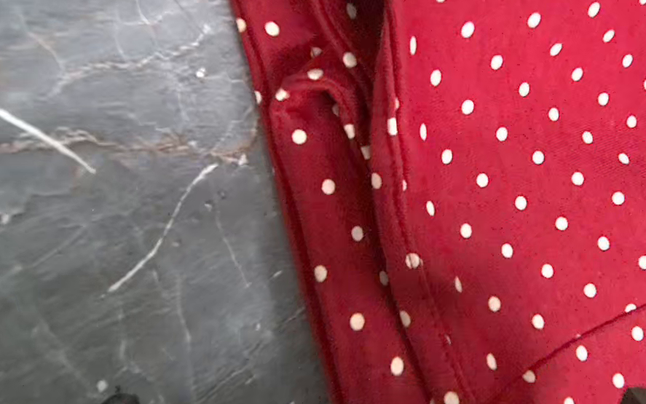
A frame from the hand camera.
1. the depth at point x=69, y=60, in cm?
roughly 10.8 centimetres
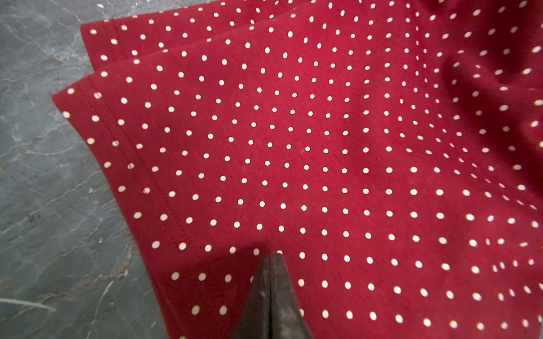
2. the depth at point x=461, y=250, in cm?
roughly 10.3 centimetres
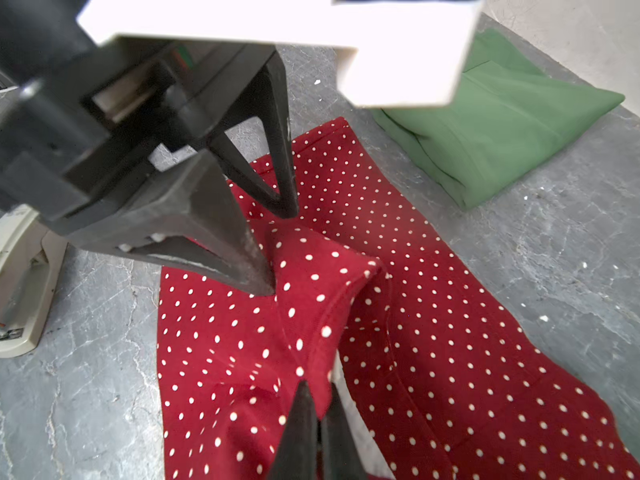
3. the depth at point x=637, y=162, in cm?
roughly 28.8 centimetres
